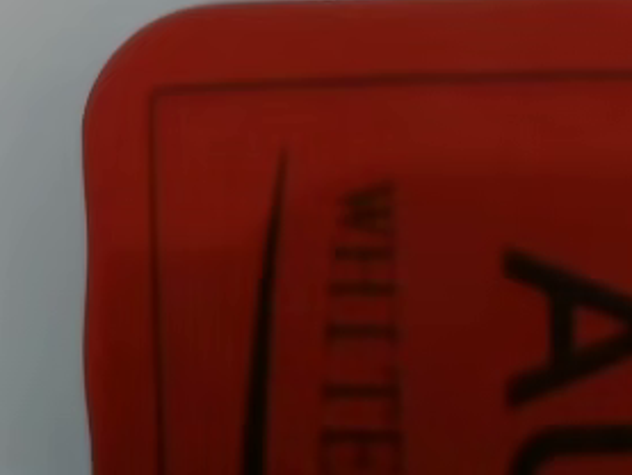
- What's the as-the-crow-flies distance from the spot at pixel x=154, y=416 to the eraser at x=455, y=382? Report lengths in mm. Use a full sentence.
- A string stretched from the spot at pixel x=154, y=416 to the eraser at x=455, y=382 would measure 21 mm.
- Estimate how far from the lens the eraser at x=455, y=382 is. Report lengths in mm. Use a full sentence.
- The eraser at x=455, y=382 lies at roughly 96 mm from the camera.
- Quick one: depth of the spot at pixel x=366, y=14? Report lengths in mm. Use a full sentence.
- The camera depth at the spot at pixel x=366, y=14 is 98 mm.
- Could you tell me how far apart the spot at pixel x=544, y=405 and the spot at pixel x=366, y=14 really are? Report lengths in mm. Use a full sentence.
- Measured in 3D, the distance from the spot at pixel x=544, y=405 to the spot at pixel x=366, y=14 is 30 mm.
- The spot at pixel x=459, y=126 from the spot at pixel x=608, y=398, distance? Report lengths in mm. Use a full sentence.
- Between the spot at pixel x=459, y=126 and the spot at pixel x=608, y=398, the distance is 22 mm.
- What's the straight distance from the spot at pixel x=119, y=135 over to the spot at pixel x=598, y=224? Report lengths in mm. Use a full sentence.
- The actual distance between the spot at pixel x=119, y=135 and the spot at pixel x=598, y=224 is close to 34 mm.
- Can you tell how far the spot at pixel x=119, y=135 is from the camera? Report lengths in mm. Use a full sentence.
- Relative to the camera, the spot at pixel x=119, y=135 sits at a depth of 99 mm.
